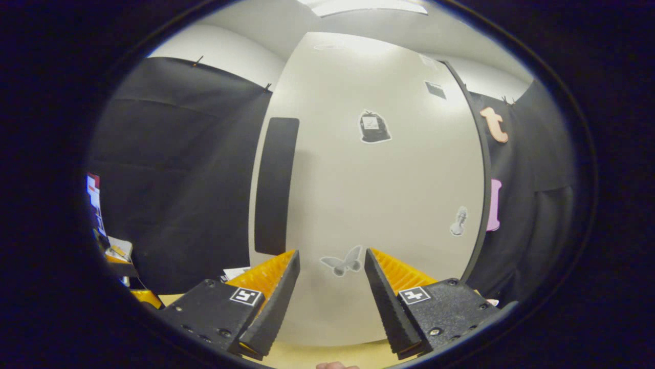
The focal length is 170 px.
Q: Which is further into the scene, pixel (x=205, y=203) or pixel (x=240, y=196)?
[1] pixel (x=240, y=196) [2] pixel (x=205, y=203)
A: 1
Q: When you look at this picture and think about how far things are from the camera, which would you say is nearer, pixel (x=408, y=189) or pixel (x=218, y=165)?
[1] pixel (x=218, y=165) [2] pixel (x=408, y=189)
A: 2
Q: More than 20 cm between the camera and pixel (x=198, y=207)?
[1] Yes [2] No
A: 1
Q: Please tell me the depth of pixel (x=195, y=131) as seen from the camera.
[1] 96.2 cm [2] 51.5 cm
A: 2
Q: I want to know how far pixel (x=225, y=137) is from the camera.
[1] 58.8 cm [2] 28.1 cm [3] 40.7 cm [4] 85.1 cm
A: 1
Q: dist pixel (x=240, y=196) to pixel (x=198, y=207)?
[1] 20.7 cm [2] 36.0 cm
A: 1
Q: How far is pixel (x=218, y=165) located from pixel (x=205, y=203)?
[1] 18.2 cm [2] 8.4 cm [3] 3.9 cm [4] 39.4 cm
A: 1
